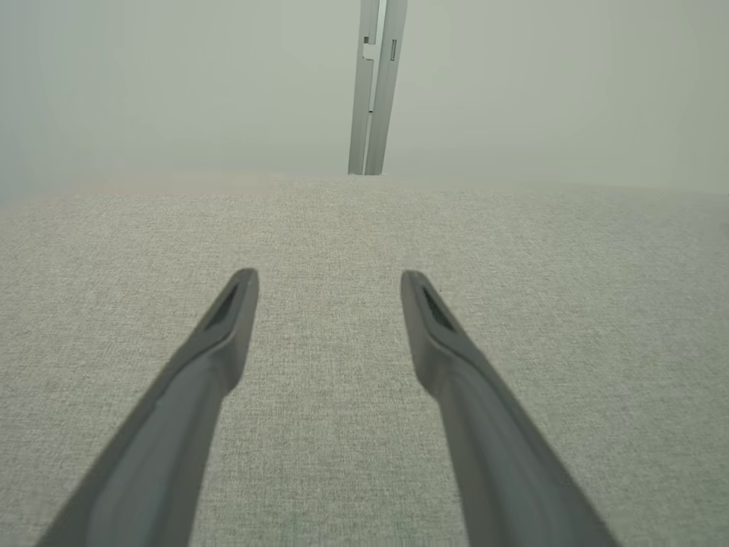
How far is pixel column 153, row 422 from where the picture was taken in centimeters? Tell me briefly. It's about 5.9 centimetres away.
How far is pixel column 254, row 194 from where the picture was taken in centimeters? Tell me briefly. It's about 39.2 centimetres away.
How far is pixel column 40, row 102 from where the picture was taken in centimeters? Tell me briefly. It's about 62.2 centimetres away.
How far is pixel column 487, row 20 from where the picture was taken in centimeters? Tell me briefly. It's about 68.1 centimetres away.
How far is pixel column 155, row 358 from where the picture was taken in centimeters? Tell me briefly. It's about 20.8 centimetres away.
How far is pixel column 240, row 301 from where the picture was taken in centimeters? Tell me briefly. It's about 8.6 centimetres away.
